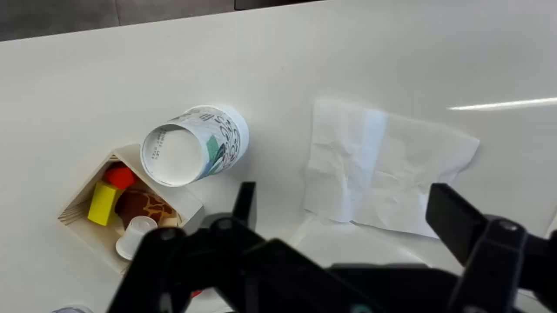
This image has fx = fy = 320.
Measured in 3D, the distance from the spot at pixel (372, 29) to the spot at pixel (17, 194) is 57.2 cm.
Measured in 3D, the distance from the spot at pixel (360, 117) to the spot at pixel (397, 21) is 13.1 cm.
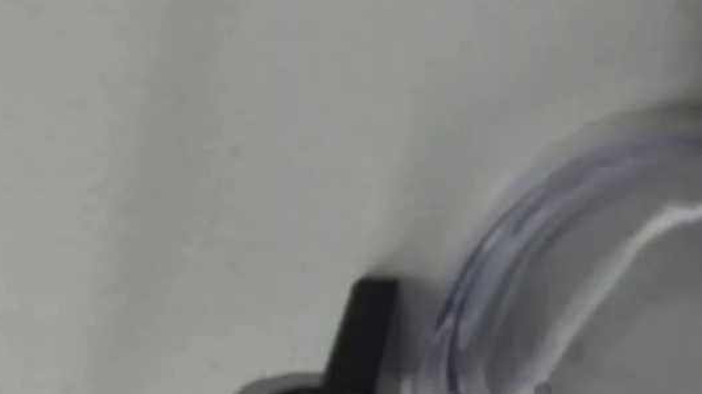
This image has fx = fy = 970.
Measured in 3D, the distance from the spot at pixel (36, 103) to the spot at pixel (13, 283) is 2.9 cm.
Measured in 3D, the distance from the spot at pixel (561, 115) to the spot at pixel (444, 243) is 2.8 cm.
